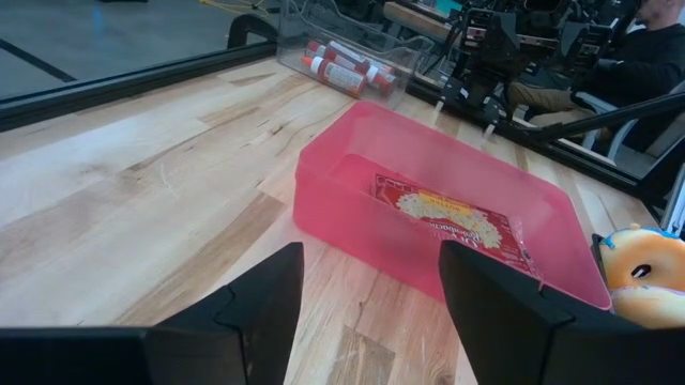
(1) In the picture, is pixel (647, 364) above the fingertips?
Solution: No.
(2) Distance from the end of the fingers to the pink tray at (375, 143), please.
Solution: I estimate 328 mm.
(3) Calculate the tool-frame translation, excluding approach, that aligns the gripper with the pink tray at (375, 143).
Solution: It's 26 mm right and 30 mm down in the gripper's frame.
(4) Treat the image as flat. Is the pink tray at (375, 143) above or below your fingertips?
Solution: In the image, the pink tray at (375, 143) is above the fingertips.
